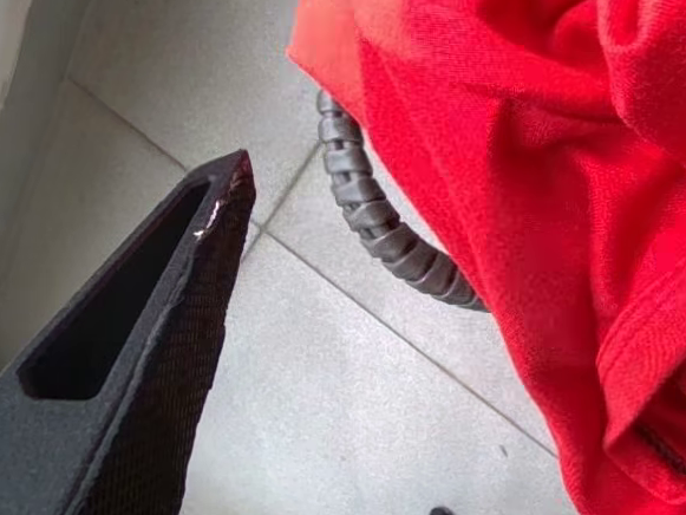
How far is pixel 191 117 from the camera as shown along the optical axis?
0.734m

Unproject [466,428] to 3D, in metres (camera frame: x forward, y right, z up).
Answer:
(0.821, 0.133, -0.181)

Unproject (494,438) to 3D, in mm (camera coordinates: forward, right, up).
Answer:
(812, 161, -191)

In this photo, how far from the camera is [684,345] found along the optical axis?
12.4 cm

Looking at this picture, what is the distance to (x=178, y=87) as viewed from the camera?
0.720m

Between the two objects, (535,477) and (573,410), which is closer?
(573,410)

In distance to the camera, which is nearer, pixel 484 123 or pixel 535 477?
pixel 484 123

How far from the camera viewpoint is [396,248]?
19.4 centimetres

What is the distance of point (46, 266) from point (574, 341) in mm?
914

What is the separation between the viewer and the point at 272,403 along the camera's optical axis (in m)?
0.947

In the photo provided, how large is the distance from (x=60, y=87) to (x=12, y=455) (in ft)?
2.532

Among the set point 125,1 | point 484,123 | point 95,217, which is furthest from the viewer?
point 95,217

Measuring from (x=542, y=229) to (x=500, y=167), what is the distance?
0.051 feet

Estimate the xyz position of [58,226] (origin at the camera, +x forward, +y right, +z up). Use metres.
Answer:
(0.917, -0.316, 0.037)

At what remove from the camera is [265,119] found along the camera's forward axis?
70.0 cm

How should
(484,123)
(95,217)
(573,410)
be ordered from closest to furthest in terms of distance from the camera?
(484,123) → (573,410) → (95,217)

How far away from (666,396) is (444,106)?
0.076 meters

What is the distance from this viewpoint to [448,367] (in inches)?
30.79

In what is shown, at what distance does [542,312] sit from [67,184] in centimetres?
79.8

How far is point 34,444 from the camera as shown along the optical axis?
7.7cm

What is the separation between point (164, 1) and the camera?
2.203 feet

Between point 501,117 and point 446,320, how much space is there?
0.635 meters
